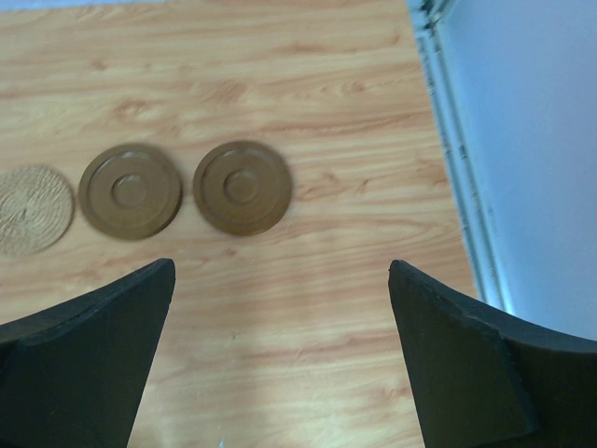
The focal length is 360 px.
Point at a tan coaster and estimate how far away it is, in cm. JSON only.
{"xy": [35, 196], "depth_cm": 38.8}
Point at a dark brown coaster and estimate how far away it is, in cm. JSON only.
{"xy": [241, 181], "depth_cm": 40.4}
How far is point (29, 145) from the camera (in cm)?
40.6
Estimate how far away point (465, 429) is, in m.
0.085
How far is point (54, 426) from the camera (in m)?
0.077
